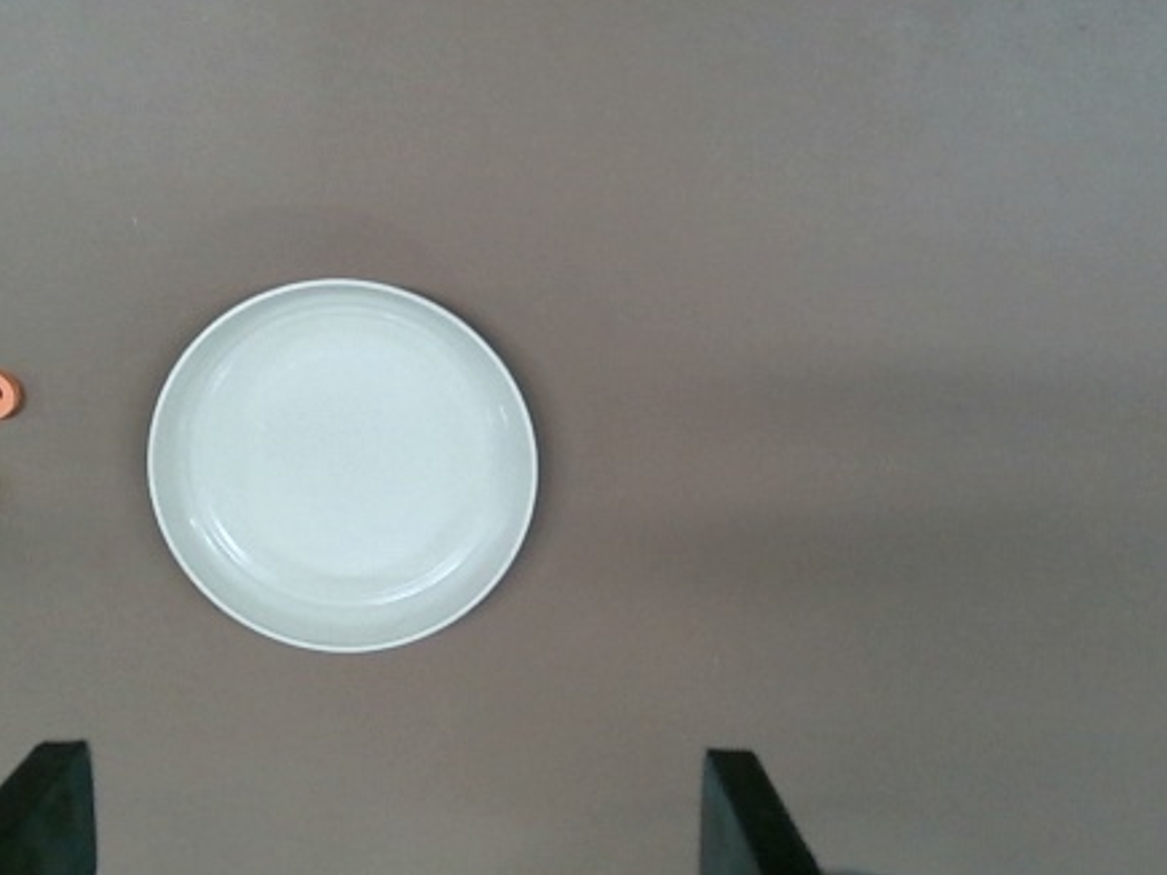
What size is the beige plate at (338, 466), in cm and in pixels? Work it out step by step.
Physical size ~ 20.1 cm
Edges: (148, 465), (539, 465)
Apparent size = 539 - 148 = 391 px
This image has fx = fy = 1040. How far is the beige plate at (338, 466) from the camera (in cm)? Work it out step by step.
Depth = focal length * physical size / apparent size = 1040 * 20.1 / 391 = 53.5 cm
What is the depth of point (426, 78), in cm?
51.2
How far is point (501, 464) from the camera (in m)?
0.55
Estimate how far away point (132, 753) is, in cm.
59.5
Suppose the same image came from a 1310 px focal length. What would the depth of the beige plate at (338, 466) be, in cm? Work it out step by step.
Depth = focal length * physical size / apparent size = 1310 * 20.1 / 391 = 67.3 cm
